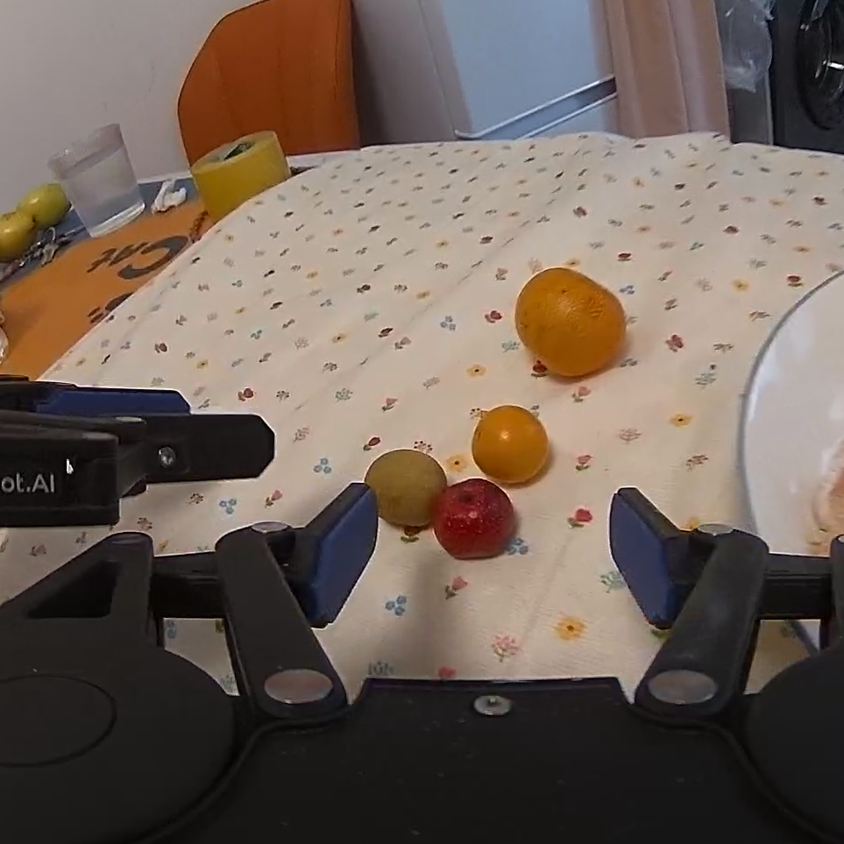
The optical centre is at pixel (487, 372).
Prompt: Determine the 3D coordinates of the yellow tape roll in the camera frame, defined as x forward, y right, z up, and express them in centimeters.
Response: (49.0, -19.4, 14.3)

